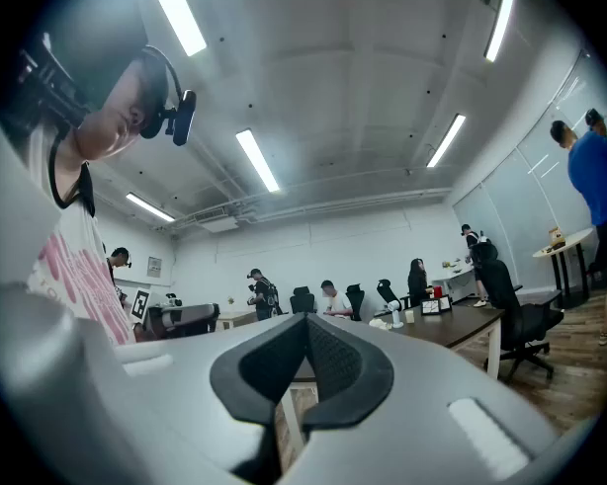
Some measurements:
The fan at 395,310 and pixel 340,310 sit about 5.1 feet from each other.
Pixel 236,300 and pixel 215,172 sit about 9.6 feet from each other.
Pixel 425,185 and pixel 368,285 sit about 10.2 feet from each other.
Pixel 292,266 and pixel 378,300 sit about 6.6 feet from each other.
